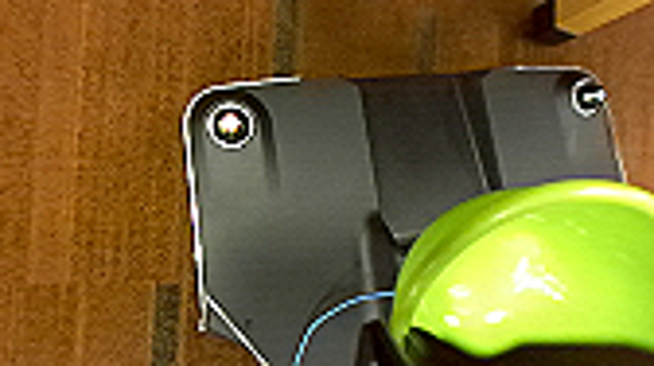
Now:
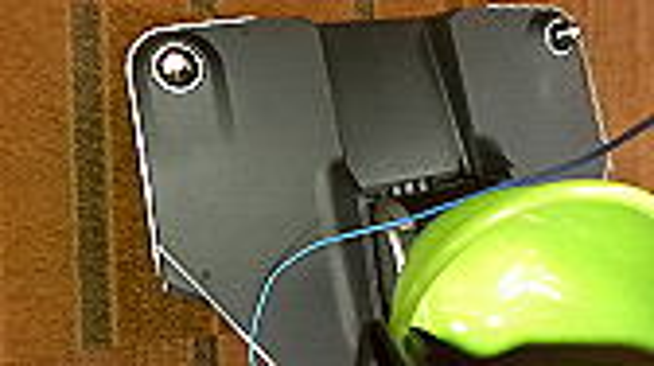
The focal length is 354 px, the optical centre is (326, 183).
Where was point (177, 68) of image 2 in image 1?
[231, 127]
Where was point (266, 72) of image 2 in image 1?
[311, 129]
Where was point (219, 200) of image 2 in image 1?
[263, 251]
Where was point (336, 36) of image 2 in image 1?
[376, 94]
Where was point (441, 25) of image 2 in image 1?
[473, 83]
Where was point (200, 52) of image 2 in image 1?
[251, 110]
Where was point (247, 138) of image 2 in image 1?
[291, 192]
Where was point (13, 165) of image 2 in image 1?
[55, 195]
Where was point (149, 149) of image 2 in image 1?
[201, 201]
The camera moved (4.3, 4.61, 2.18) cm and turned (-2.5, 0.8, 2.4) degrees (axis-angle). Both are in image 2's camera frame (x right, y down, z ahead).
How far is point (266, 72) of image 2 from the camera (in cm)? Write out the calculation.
Match in image 1: (311, 129)
Lens distortion: small
Without the rotation = (311, 129) rotated by (2.5, -0.8, -2.4) degrees = (303, 114)
Disparity in y = 114 - 72 = 42 px
Pixels from centre = 114 - 183 = -69 px
Depth = (focal length · move down - pixels from centre · move ahead) / disparity = (354 · 4.61 - (-69) · 2.18) / 42 = (1631.94 - (-150.42)) / 42 = 1782.36 / 42 = 42.4 cm
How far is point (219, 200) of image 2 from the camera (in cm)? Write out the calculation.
Match in image 1: (263, 251)
Lens distortion: small
Without the rotation = (263, 251) rotated by (2.5, -0.8, -2.4) degrees = (261, 238)
Disparity in x = 261 - 219 = 42 px
Pixels from centre = 261 - 326 = -65 px
Depth = (focal length · move right - pixels from centre · move ahead) / disparity = (354 · 4.3 - (-65) · 2.18) / 42 = (1522.2 - (-141.7)) / 42 = 1663.9 / 42 = 39.6 cm
